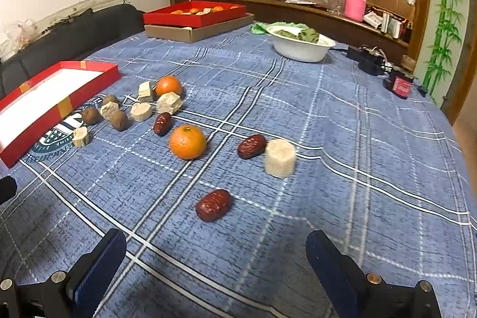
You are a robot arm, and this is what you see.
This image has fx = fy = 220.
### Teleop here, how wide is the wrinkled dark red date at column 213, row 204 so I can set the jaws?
0.019 m

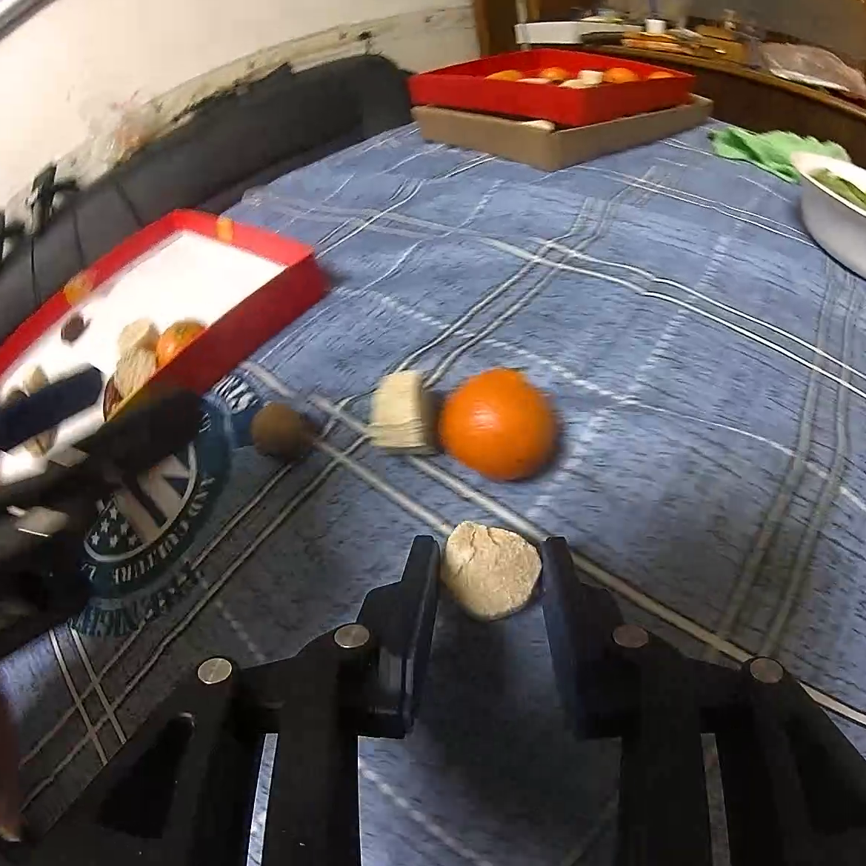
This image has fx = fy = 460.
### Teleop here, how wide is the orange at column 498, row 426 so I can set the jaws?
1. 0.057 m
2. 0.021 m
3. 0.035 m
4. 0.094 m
3

